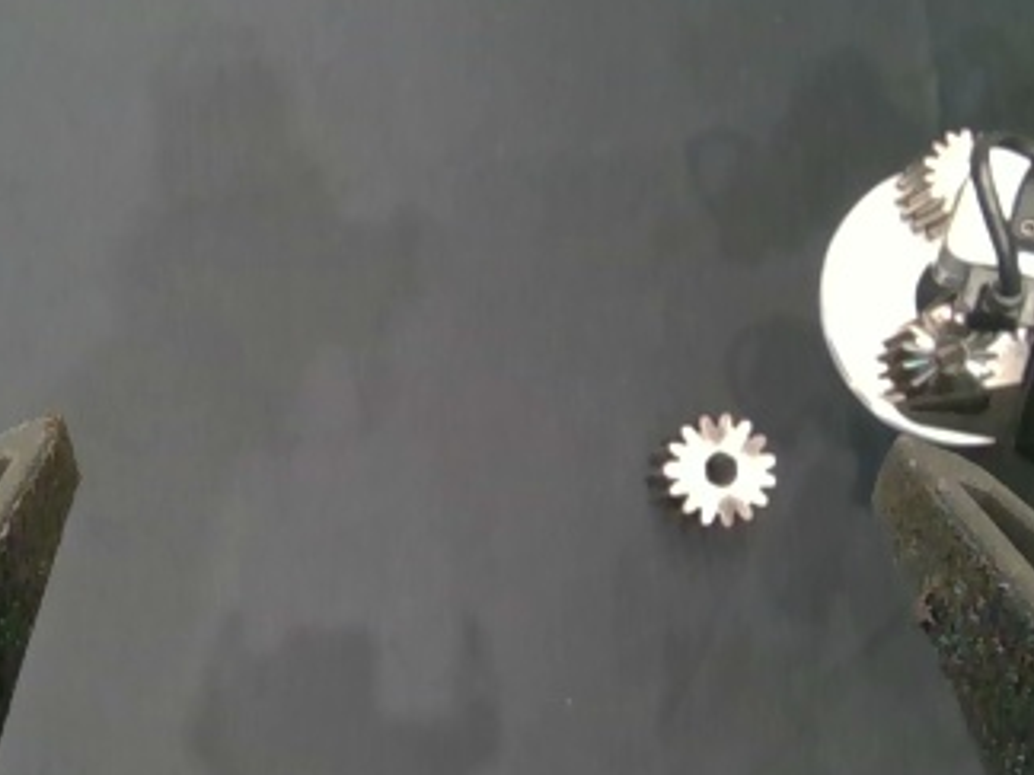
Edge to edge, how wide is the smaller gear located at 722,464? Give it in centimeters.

Around 4.6 cm across.

